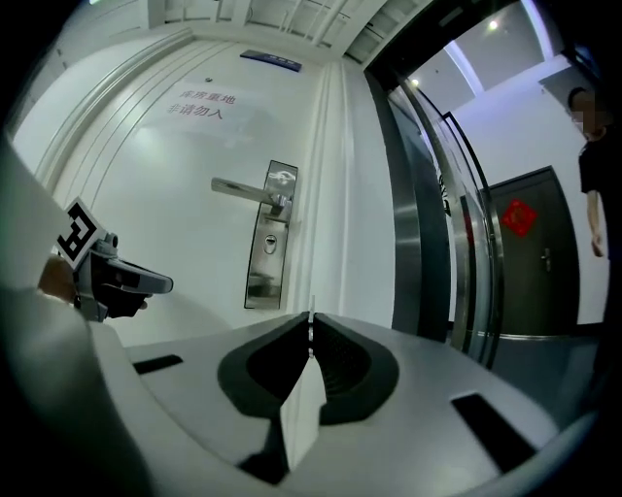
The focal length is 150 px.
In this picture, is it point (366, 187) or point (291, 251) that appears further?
point (366, 187)

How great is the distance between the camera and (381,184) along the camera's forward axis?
1.390ft

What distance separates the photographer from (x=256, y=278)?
27.2 centimetres

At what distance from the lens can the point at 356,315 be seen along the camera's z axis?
0.31 meters

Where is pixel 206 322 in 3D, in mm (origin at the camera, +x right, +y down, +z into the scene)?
(-201, 149, 226)

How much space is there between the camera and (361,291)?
12.81 inches

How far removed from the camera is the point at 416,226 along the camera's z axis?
1.174 feet

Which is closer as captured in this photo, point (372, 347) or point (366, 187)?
point (372, 347)

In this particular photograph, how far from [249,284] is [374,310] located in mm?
303

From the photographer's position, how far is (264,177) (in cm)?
31.4

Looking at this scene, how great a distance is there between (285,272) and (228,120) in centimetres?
42.2

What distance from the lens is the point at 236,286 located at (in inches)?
10.28

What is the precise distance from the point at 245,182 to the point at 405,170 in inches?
18.95

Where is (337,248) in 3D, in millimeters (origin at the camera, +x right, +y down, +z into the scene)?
(54, 8, 301)

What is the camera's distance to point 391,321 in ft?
1.18

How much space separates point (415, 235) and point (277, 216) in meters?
0.36
